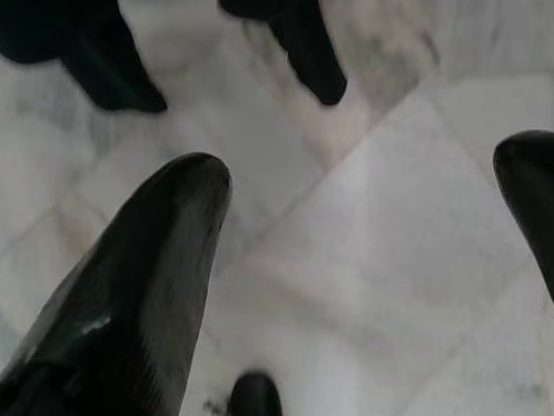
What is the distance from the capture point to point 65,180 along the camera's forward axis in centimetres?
74.6

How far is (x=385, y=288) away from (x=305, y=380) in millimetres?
176

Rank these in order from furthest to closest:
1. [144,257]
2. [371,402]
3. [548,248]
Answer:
[371,402] > [548,248] > [144,257]

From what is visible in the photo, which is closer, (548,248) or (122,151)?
(548,248)

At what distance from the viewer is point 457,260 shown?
26.76 inches

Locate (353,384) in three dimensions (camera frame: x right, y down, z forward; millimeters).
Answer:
(109, 250, 649)

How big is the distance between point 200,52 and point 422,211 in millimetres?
470

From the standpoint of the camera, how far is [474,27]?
78.4 cm

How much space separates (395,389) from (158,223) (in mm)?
657

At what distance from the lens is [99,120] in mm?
771

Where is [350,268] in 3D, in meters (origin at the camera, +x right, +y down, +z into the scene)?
(0.112, 0.091, 0.684)

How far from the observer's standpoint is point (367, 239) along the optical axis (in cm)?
69.3

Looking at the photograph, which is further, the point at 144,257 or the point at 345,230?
the point at 345,230

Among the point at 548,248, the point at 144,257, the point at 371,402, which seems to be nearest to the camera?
the point at 144,257

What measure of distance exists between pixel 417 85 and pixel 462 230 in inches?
10.20

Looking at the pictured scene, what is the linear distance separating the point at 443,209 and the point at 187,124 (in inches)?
17.35

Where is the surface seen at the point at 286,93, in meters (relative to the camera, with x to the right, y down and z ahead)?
(0.016, -0.194, 0.759)

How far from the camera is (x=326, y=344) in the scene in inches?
26.08

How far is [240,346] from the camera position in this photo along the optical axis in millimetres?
666

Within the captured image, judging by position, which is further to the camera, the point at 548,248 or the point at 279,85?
the point at 279,85

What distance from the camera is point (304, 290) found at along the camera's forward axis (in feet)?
2.233

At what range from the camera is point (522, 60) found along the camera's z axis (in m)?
0.771

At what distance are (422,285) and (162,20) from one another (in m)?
0.644
